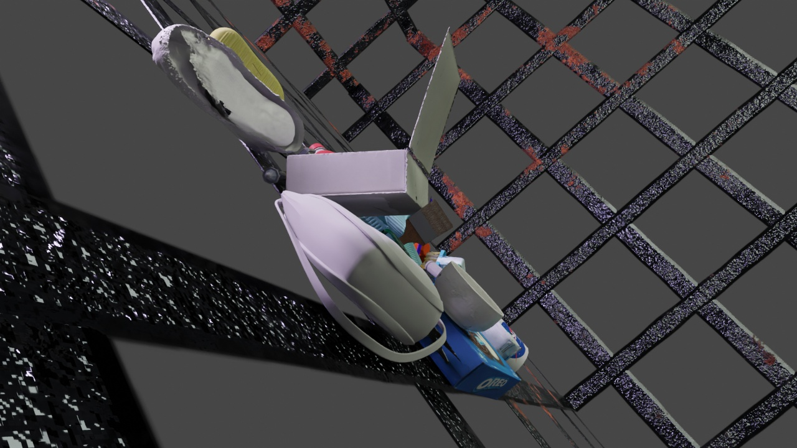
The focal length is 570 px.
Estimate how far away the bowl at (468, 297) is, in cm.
78.2
